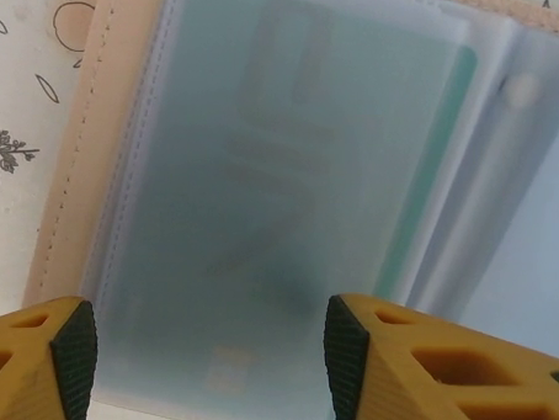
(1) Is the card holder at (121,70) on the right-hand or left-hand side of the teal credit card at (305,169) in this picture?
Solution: left
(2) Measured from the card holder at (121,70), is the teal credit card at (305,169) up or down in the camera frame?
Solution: down
